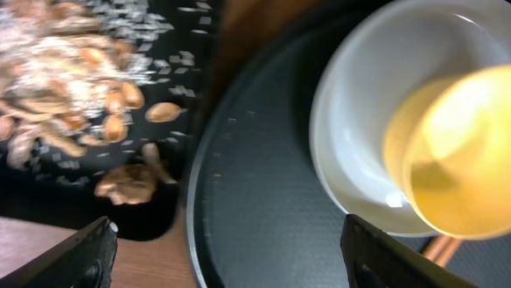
In gripper-forward terms, how far away is the tan scraps @ <63, 121> from the tips in mm? No need to be exact. Use a full sentence.
Answer:
The gripper's remaining advance to be level with the tan scraps @ <63, 121> is 114 millimeters.
Fingertips to the round tray @ <256, 209>, what's the distance in mm? No need to be exact. Use a full sentence.
Answer:
The distance separating the round tray @ <256, 209> from the fingertips is 146 millimeters.
Estimate how far the tan scraps @ <63, 121> sits to the left or right of the gripper tips. Report lengths in mm. No need to be exact. Use a full sentence.
Answer:
In the left-right direction, the tan scraps @ <63, 121> are displaced from the claw by 120 millimeters left.
If you want to line up with the black tray @ <2, 187>, is it a left or a right move? Use a full sentence.
Answer:
To center on the black tray @ <2, 187>, the arm must translate left.
How much further along its pointing direction must the tool tip go to reach the level of the black tray @ <2, 187> in mm? No need to be exact. Use a full sentence.
Answer:
The forward distance from the fingertips along the gripper's pointing direction to the black tray @ <2, 187> is 93 millimeters.
